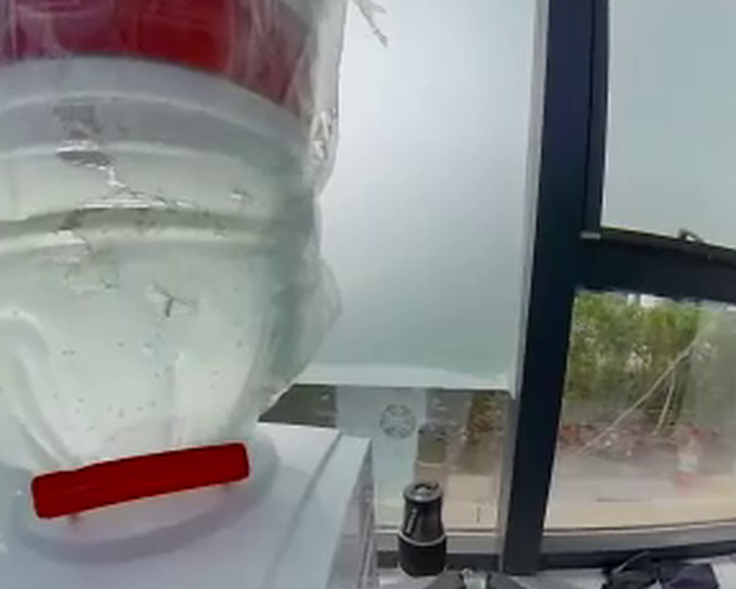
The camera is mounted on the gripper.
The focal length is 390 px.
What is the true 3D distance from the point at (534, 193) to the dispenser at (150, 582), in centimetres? Looks like 67.4 centimetres.
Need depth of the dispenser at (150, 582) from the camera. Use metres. Close to 0.154 metres.
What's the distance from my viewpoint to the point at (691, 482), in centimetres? About 65.7 centimetres from the camera.
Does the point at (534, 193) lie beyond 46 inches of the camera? no
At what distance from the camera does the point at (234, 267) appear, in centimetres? Approximately 18.6 centimetres.
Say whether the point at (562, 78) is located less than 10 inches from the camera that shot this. no
